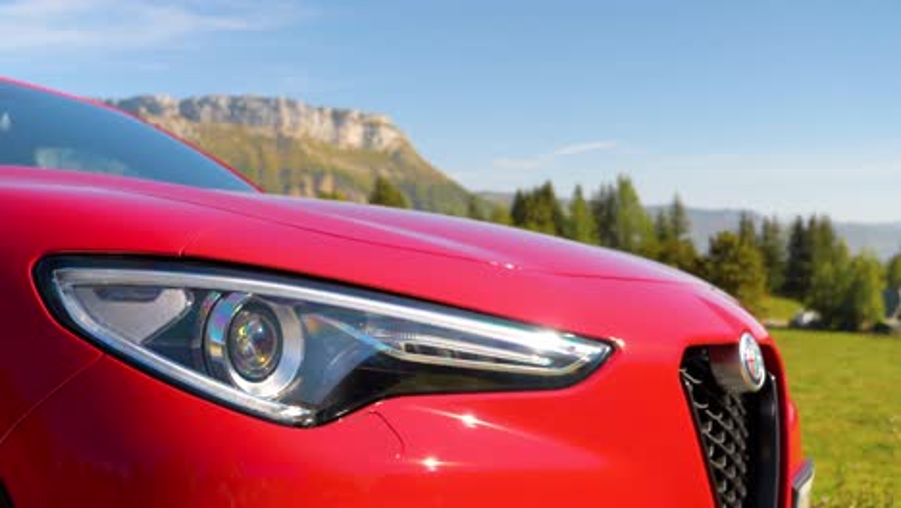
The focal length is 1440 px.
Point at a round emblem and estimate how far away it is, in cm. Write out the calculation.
Position in the image: (738, 366)
Edge pixels: (720, 345), (757, 389)
Span in pixels = √((757 − 720)² + (389 − 345)²) = 57 px
Actual span ≈ 6.9 cm
Distance from the camera = focal length × actual span / span in pixels = 1440 × 6.9 / 57 = 174.3 cm
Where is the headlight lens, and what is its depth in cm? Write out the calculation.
Position in the image: (299, 339)
Edge pixels: (49, 304), (588, 374)
Span in pixels = √((588 − 49)² + (374 − 304)²) = 544 px
Actual span ≈ 56.6 cm
Distance from the camera = focal length × actual span / span in pixels = 1440 × 56.6 / 544 = 149.8 cm
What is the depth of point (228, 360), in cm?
147.5
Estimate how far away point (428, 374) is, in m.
1.510
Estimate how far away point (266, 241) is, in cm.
154.4
